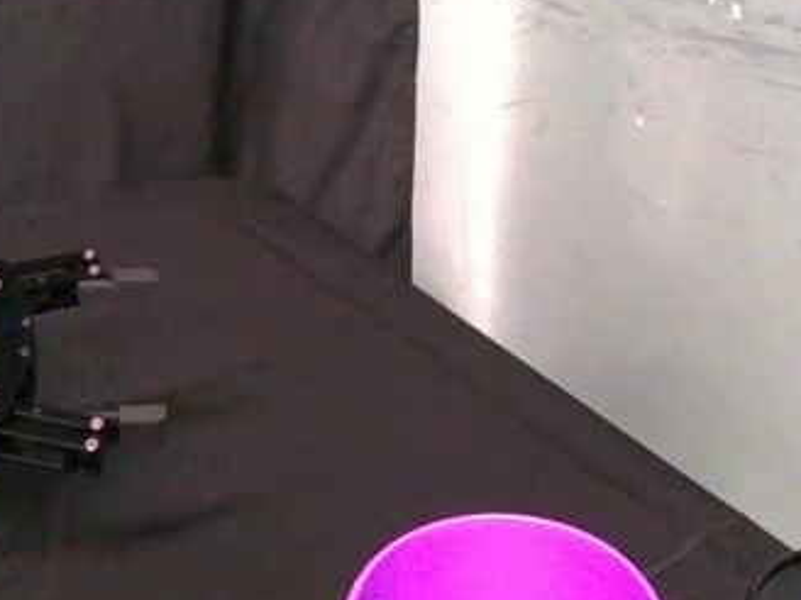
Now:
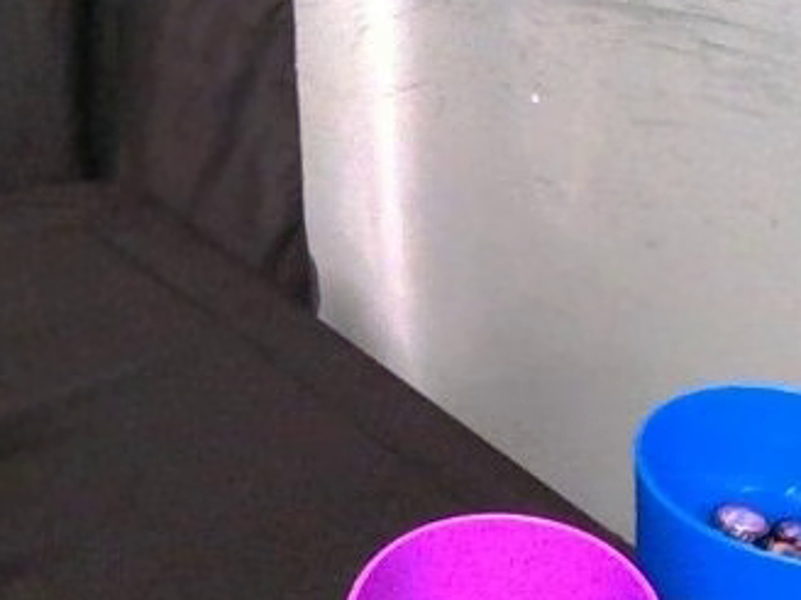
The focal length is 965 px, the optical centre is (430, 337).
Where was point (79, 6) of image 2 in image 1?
[227, 15]
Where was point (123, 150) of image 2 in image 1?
[250, 148]
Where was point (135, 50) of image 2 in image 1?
[269, 57]
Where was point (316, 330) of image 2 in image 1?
[451, 322]
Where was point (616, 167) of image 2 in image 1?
[716, 189]
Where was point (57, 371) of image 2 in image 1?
[227, 346]
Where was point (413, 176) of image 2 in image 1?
[509, 187]
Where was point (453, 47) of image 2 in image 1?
[559, 69]
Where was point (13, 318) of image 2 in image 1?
[178, 296]
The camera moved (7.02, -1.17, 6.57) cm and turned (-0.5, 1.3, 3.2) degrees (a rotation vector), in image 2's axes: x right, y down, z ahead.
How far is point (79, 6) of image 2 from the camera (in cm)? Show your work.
In image 1: (227, 15)
Lens distortion: small
With the camera's turn undone = (227, 15) rotated by (0.5, -1.3, -3.2) degrees = (185, 16)
Parallax in x = 185 - 79 = 106 px
Pixels from centre = 185 - 430 = -245 px
Depth = (focal length · move right - pixels from centre · move ahead) / parallax = (965 · 7.02 - (-245) · 6.57) / 106 = (6774.3 - (-1609.65)) / 106 = 8383.95 / 106 = 79.1 cm
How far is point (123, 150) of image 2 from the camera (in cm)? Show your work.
In image 1: (250, 148)
Lens distortion: small
With the camera's turn undone = (250, 148) rotated by (0.5, -1.3, -3.2) degrees = (216, 149)
Parallax in x = 216 - 123 = 93 px
Pixels from centre = 216 - 430 = -214 px
Depth = (focal length · move right - pixels from centre · move ahead) / parallax = (965 · 7.02 - (-214) · 6.57) / 93 = (6774.3 - (-1405.98)) / 93 = 8180.28 / 93 = 88.0 cm
